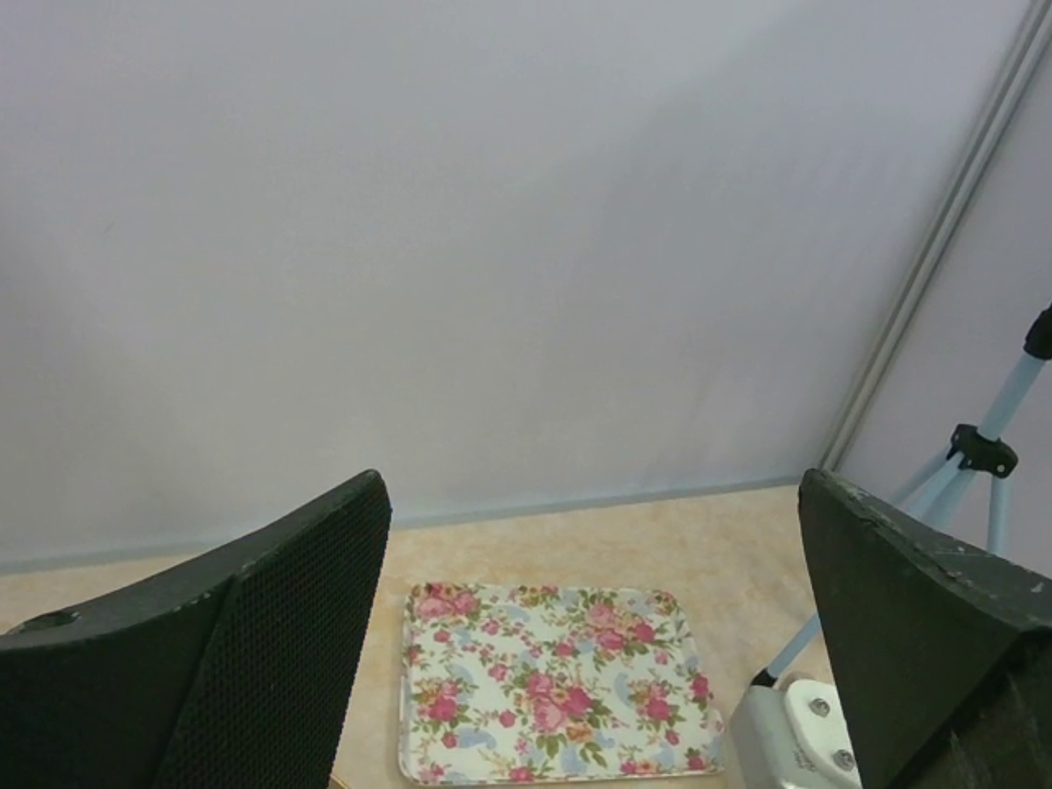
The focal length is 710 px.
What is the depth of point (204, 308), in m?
0.616
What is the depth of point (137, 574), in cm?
67.8
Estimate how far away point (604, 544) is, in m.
0.864
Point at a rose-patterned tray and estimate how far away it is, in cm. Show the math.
Position in the image: (554, 681)
Edges: (403, 684), (707, 684)
Size in pixels = 707 - 403 = 304 px
True size ≈ 29.5 cm
Depth = focal length × true size / size in pixels = 710 × 29.5 / 304 = 68.9 cm
